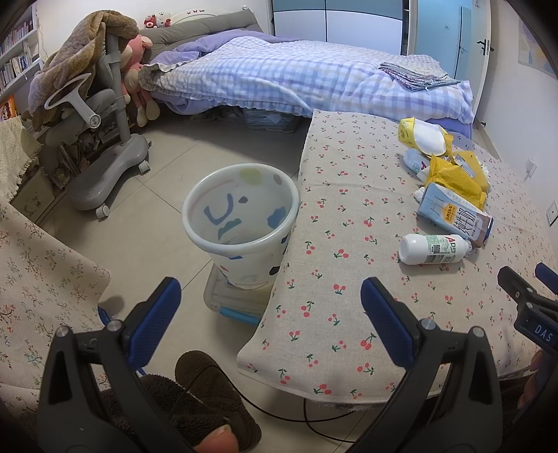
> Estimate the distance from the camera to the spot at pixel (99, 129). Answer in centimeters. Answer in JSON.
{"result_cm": 110.2}
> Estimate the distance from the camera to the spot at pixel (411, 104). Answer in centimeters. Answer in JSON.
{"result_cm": 40.3}
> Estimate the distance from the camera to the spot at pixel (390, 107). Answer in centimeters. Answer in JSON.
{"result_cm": 44.7}
